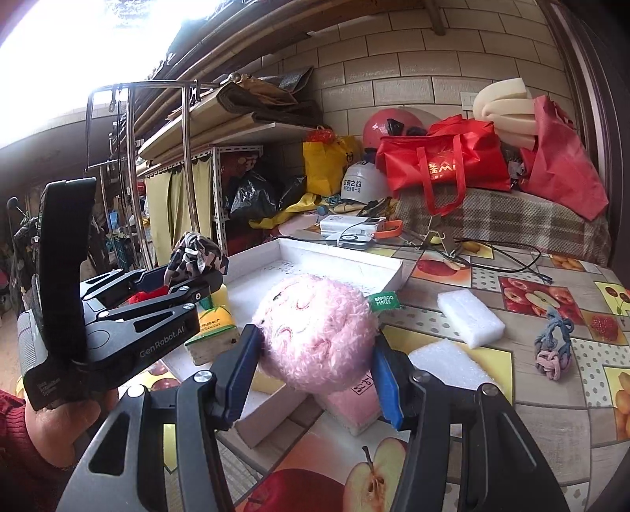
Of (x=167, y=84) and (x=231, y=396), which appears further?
(x=167, y=84)

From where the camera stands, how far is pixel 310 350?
9.4 centimetres

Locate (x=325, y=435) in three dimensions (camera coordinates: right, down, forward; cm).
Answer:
(0.9, 12.3, 14.6)

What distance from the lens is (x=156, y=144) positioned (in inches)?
37.21

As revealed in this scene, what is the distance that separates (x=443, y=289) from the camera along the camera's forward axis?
323 millimetres

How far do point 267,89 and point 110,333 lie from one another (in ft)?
3.27

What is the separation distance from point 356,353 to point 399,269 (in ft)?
0.78

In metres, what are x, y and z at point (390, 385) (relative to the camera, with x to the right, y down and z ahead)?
(0.027, 0.041, 0.074)

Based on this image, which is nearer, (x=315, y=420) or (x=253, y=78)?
(x=315, y=420)

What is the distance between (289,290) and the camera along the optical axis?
12.4 centimetres

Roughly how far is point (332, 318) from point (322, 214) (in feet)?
2.52

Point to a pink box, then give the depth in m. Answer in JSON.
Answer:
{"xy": [351, 406], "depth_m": 0.145}

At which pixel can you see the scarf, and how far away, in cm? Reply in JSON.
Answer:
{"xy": [195, 254], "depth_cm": 17.8}

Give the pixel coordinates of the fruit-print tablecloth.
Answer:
(539, 300)

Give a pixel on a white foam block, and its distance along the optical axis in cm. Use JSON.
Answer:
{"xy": [471, 317], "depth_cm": 22.3}

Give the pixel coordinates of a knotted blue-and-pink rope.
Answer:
(551, 347)

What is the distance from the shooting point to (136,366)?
3.51 inches

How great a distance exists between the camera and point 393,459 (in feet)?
0.40

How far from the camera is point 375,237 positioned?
526mm

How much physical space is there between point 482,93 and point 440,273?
61.8cm

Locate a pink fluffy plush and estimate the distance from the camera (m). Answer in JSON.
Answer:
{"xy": [319, 335], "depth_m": 0.097}

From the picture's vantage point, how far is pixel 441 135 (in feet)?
1.75

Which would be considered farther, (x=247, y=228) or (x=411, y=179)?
(x=247, y=228)
